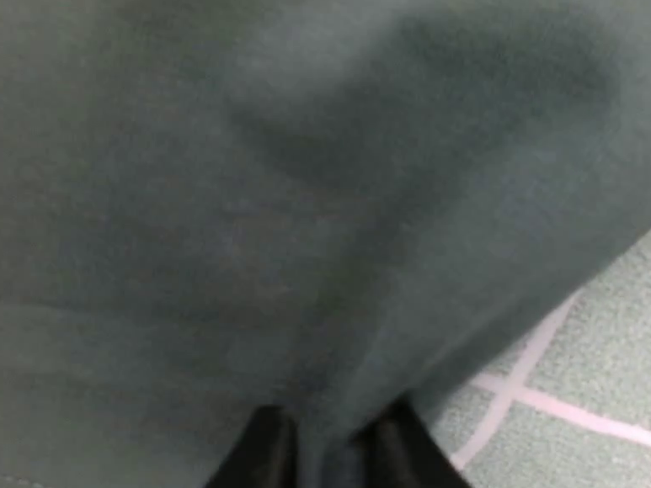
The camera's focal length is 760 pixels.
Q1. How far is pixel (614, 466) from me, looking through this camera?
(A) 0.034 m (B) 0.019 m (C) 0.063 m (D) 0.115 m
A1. D

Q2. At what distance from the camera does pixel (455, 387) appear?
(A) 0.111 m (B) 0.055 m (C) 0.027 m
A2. A

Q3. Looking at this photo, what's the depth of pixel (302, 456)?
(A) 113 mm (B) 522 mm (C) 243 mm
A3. A

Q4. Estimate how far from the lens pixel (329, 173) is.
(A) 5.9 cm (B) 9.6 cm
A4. B

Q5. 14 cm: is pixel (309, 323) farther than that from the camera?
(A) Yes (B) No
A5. B

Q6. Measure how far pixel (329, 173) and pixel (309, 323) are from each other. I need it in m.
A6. 0.022 m

